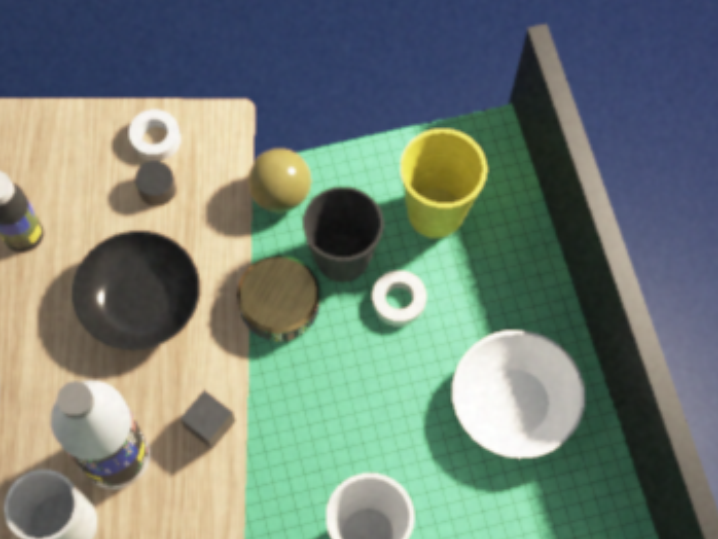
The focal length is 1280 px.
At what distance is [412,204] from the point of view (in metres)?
1.31

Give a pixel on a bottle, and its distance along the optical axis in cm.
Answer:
(11, 212), 127.7 cm

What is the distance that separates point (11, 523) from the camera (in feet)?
3.80

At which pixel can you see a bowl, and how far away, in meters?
(519, 393), 1.307 meters

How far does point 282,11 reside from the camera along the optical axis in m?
2.58

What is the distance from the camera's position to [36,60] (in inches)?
99.58

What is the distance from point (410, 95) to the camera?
251.4cm
